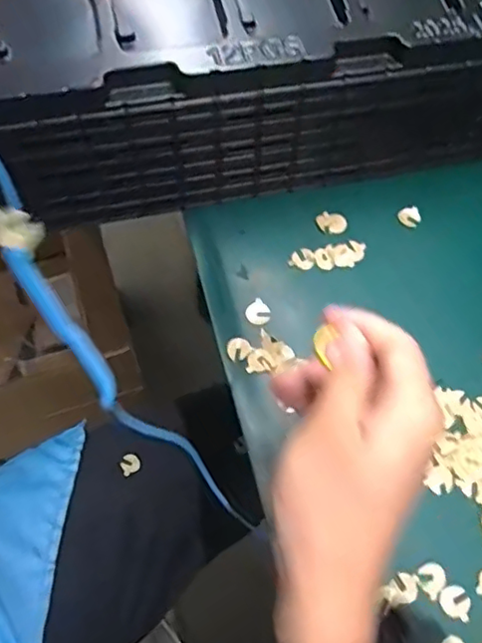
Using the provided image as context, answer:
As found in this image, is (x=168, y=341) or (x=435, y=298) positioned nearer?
(x=435, y=298)

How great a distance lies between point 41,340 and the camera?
3.484 feet

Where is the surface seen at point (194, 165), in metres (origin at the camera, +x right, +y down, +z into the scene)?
(-0.034, -0.116, 0.465)

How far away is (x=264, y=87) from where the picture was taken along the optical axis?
1.347 ft

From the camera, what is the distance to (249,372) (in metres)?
0.441

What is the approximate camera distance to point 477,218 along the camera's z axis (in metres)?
0.499

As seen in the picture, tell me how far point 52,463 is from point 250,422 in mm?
243

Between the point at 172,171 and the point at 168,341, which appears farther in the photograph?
the point at 168,341

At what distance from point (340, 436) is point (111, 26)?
313 millimetres

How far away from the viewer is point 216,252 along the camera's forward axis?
481mm

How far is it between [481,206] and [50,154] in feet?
1.106

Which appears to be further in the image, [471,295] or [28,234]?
[471,295]

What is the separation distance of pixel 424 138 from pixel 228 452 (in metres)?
0.401

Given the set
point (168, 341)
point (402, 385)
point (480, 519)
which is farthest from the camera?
point (168, 341)

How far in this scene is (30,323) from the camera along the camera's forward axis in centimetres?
107.2

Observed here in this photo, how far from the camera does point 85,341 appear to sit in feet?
1.302

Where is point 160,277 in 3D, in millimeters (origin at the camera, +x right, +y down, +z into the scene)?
(-156, -86, 1223)

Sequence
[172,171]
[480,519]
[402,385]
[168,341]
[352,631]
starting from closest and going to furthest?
[352,631]
[402,385]
[480,519]
[172,171]
[168,341]

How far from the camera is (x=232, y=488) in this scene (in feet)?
2.287

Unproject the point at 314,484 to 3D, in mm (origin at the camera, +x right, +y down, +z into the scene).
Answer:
(34, 75, 282)

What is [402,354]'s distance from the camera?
1.036 ft

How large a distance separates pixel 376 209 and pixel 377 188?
0.067 ft

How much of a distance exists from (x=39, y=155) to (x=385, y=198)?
0.268m
